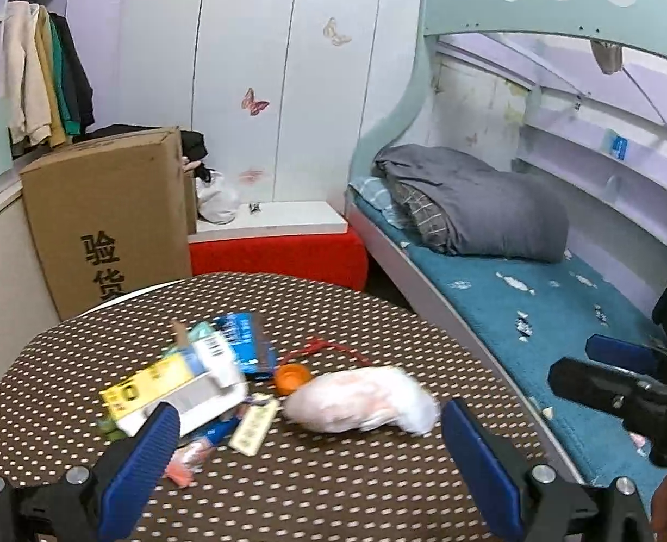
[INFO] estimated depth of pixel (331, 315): 0.39 metres.
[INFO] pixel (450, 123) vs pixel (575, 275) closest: Pixel (575, 275).
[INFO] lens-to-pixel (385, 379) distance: 0.26 metres.
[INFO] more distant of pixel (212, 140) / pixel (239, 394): Pixel (212, 140).
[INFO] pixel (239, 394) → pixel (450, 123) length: 1.88 metres.
